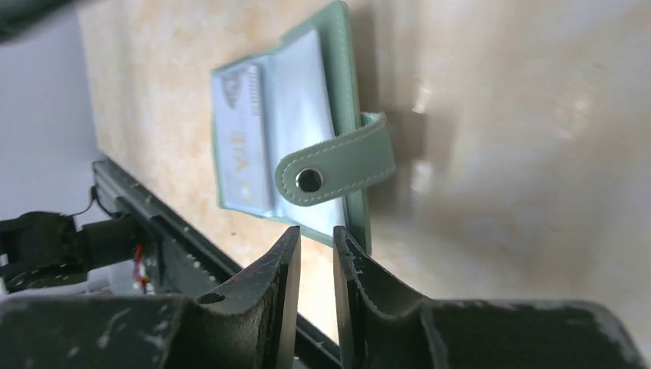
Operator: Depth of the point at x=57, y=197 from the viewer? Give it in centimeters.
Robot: 65 cm
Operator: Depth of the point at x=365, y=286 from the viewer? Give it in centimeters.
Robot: 8 cm
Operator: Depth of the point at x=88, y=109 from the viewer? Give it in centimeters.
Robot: 65 cm
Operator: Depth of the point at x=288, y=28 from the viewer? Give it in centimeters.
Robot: 18 cm
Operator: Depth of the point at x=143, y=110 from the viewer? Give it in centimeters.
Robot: 39 cm
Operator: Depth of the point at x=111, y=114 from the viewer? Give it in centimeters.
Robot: 50 cm
